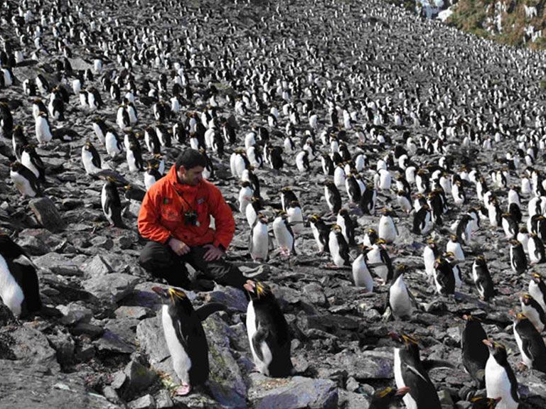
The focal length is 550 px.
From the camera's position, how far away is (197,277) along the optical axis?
647 centimetres

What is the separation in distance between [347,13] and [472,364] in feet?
225

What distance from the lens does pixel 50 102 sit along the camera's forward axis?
17.7 meters

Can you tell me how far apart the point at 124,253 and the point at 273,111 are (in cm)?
1994

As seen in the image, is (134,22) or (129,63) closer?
(129,63)

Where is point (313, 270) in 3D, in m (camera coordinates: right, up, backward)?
(0.70, -1.15, -9.64)

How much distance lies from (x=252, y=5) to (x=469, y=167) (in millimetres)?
41197

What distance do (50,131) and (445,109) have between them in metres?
33.0

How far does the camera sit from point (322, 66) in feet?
149

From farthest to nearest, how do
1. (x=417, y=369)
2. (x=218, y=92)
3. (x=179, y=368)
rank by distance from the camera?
(x=218, y=92) → (x=417, y=369) → (x=179, y=368)

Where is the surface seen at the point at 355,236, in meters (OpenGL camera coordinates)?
(2.04, -0.78, -13.64)

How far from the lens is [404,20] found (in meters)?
73.4

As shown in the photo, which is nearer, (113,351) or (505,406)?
(113,351)

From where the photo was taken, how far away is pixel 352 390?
5082 mm

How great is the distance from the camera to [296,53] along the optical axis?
48553mm

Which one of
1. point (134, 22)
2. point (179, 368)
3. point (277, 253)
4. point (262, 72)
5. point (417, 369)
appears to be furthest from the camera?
point (134, 22)

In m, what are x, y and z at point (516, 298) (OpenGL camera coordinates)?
(5.02, -1.94, -11.24)

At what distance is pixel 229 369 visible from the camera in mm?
4701

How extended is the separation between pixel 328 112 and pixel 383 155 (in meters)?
8.14

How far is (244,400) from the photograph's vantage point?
4.40 metres

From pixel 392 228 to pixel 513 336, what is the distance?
5130 millimetres

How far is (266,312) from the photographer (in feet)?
16.3

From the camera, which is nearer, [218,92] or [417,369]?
[417,369]
